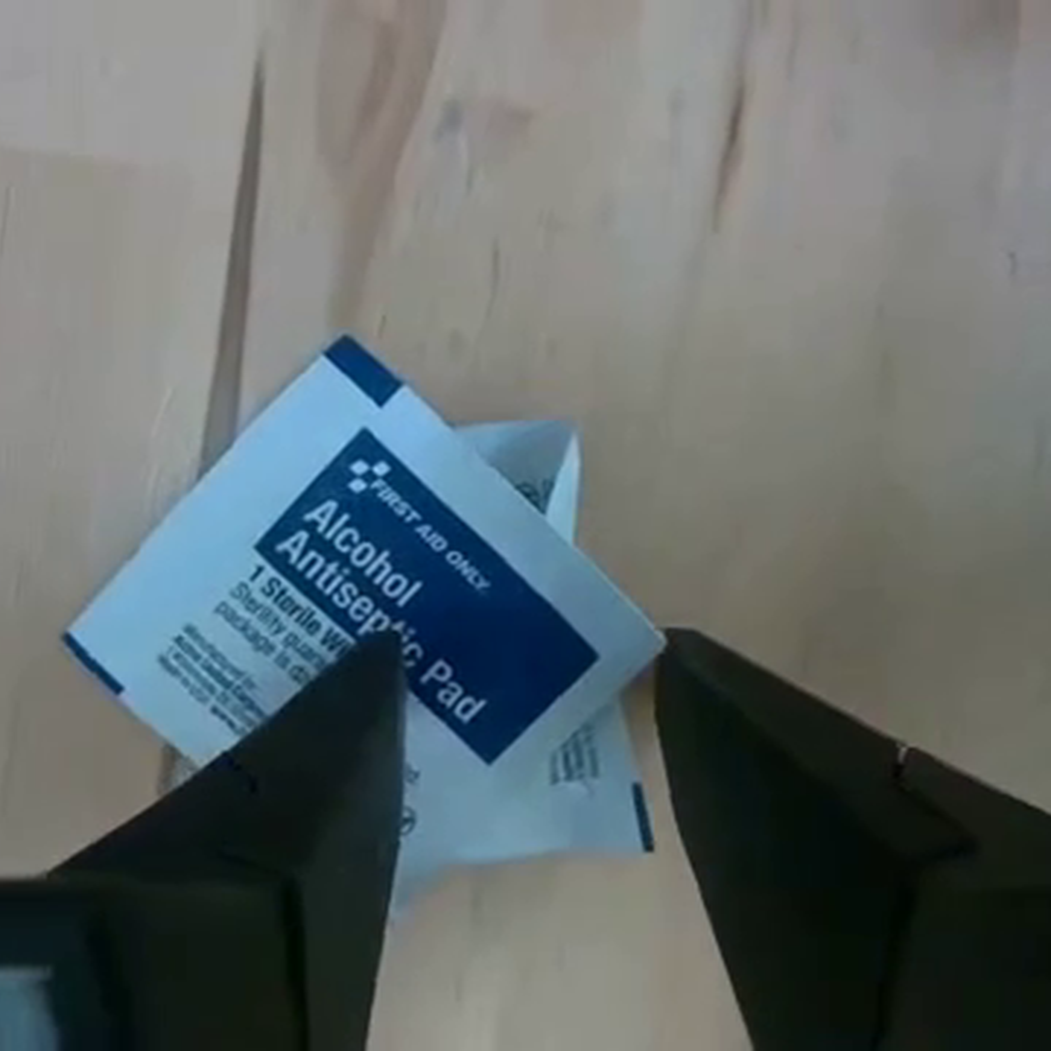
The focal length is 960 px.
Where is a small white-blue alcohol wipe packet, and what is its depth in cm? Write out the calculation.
Pixel: (354, 529)
Edges: (200, 484), (529, 786)
Size in pixels = sqrt((529 - 200)^2 + (786 - 484)^2) = 447 px
Actual size ≈ 5.1 cm
Distance = focal length * actual size / size in pixels = 960 * 5.1 / 447 = 11.0 cm
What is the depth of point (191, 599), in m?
0.108
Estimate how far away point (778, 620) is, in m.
0.113
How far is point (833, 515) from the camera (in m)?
0.112
